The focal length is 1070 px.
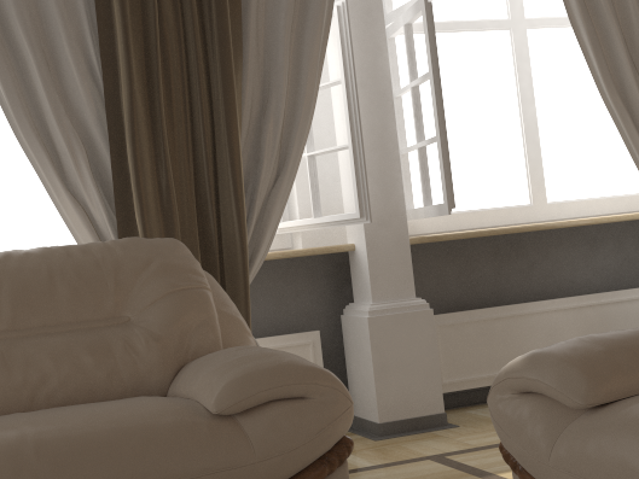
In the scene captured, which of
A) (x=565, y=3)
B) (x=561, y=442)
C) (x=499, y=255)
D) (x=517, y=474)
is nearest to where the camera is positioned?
(x=561, y=442)

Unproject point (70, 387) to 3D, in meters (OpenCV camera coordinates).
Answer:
(-0.67, 0.40, 2.86)

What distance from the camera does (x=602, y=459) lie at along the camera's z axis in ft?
6.60

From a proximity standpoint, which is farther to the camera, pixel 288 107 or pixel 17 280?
pixel 288 107

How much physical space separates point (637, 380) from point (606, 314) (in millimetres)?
3112

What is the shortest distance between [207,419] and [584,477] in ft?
2.90

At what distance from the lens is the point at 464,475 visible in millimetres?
3633

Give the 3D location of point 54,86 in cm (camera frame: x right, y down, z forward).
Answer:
(-93, -54, 372)

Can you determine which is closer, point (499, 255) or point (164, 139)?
point (164, 139)

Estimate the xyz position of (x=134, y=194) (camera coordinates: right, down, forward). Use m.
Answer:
(-0.64, -0.15, 3.66)

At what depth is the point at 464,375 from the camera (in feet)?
16.1

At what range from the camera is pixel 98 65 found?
12.4 feet

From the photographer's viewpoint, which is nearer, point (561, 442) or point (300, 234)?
point (561, 442)

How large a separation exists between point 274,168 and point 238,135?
24 centimetres

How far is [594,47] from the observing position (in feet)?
14.7

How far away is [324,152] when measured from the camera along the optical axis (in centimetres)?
449

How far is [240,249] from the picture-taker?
381cm

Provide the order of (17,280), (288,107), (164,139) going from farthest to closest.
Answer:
(288,107), (164,139), (17,280)

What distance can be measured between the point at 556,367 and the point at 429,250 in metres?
2.80

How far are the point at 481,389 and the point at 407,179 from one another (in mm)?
1035

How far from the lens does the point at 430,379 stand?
4.52 meters

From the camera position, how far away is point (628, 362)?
7.20ft

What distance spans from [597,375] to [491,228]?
2855 millimetres
